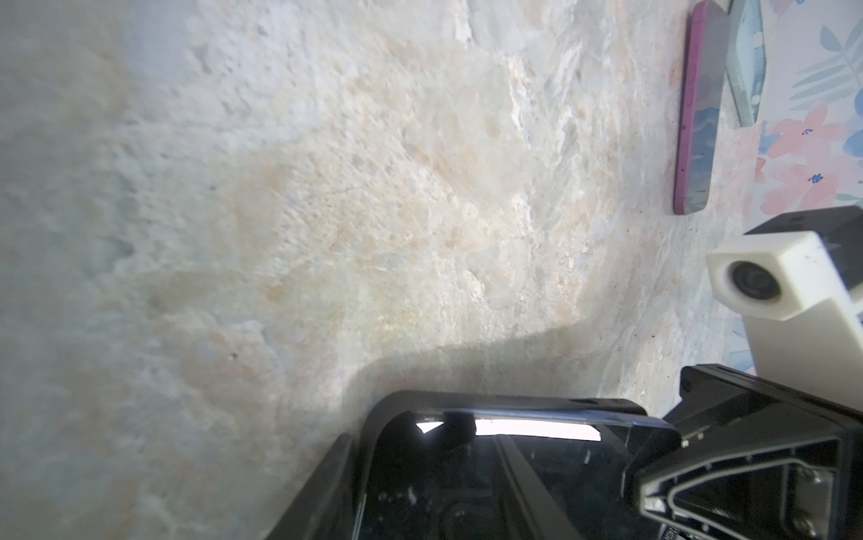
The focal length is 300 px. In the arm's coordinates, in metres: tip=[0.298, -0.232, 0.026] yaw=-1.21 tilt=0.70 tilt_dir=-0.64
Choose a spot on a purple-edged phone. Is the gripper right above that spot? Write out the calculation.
Purple-edged phone: pixel (708, 27)
Where the gripper would land: (420, 451)
Offset right in the image ≈ 0.263 m
Offset up in the image ≈ 0.209 m
Image right, in the arm's axes = (cos(yaw), sin(yaw)) = (cos(-1.21), sin(-1.21)) = (0.353, -0.936)
Image up, in the arm's axes = (-sin(yaw), cos(yaw)) = (0.936, 0.353)
Move = offset right × image right + offset up × image up = 0.263 × (0.353, -0.936) + 0.209 × (0.936, 0.353) = (0.288, -0.172) m
New position = tip + move = (0.298, -0.232) + (0.288, -0.172) = (0.586, -0.404) m
Length of the move = √(0.288² + (-0.172)²) = 0.335 m
Lined up (within 0.02 m)? 0.335 ≥ 0.02, so no
